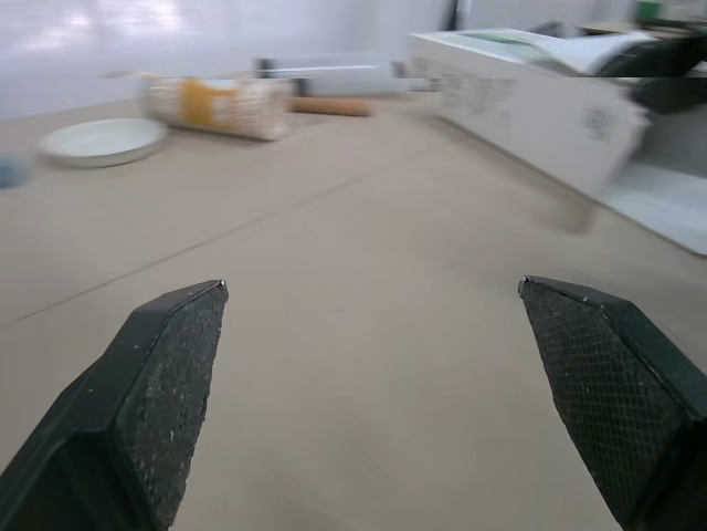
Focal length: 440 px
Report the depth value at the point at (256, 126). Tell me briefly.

The range from the camera to the point at (256, 126) is 42.2 centimeters.

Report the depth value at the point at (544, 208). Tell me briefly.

The range from the camera to the point at (544, 208) is 34.3 centimeters.

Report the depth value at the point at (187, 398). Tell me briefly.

The range from the camera to the point at (187, 398) is 7.5 centimeters.

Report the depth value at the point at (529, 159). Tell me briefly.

The range from the camera to the point at (529, 159) is 41.4 centimeters.

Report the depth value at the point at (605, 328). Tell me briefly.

The range from the camera to the point at (605, 328) is 7.0 centimeters.

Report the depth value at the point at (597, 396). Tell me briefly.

The range from the camera to the point at (597, 396) is 7.3 centimeters.

